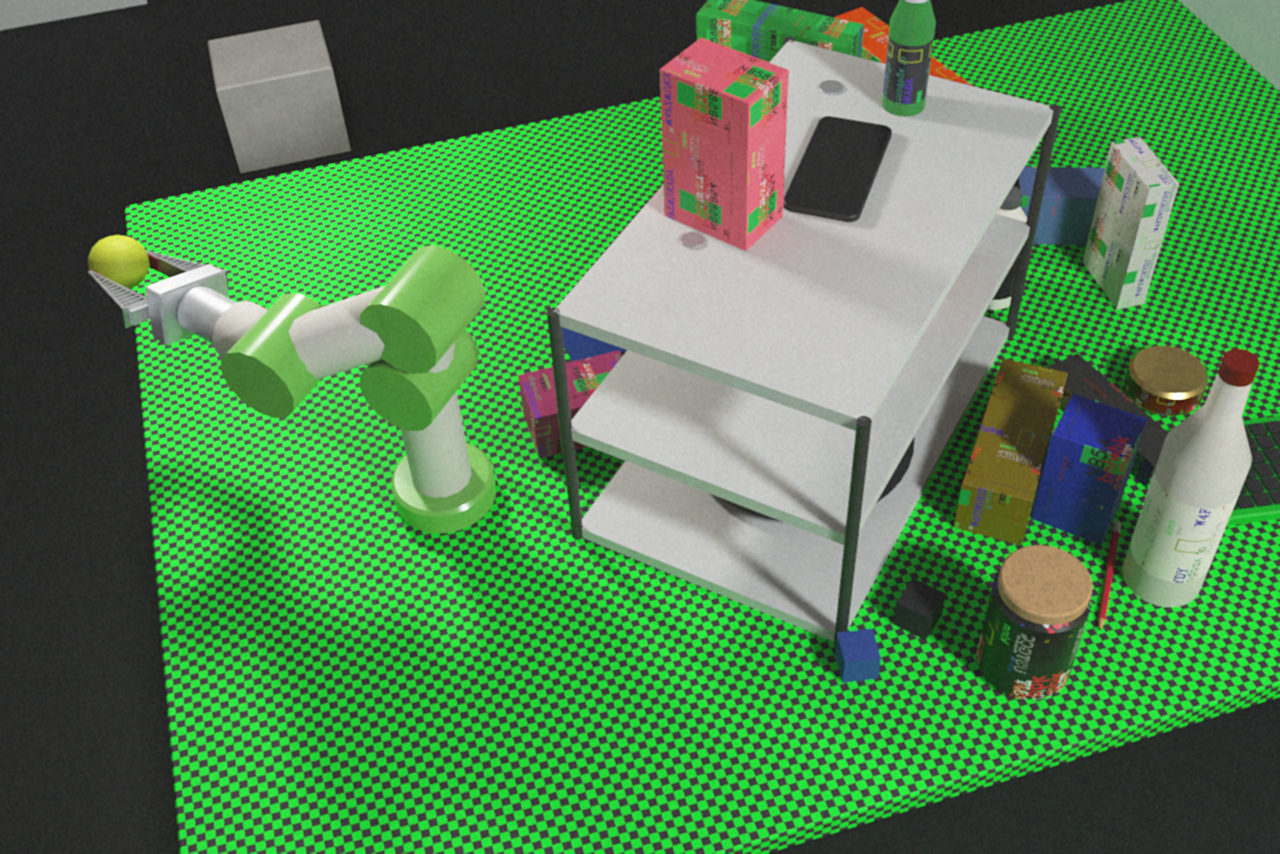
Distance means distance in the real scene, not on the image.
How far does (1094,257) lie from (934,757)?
726 mm

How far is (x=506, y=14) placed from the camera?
11.341 feet

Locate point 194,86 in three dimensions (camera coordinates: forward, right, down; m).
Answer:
(3.291, -1.027, -0.785)

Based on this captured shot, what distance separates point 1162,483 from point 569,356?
0.691m

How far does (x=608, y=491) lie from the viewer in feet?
4.998

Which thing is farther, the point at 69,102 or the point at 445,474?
the point at 69,102

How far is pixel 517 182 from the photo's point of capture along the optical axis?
1930mm

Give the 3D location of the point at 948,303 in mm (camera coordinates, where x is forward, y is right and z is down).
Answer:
(1484, 321, -128)

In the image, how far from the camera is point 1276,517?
58.14 inches

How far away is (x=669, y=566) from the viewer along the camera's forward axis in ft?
4.772

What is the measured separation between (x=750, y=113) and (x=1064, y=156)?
86.1cm

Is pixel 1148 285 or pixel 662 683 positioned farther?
pixel 1148 285

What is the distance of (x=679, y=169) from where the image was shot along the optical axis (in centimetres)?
130.8

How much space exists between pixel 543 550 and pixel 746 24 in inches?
25.55

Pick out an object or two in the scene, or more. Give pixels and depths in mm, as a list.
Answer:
- coin (692,240): 1332 mm

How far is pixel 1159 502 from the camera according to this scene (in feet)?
4.369

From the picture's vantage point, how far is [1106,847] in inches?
75.60

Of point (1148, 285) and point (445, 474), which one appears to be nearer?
point (445, 474)
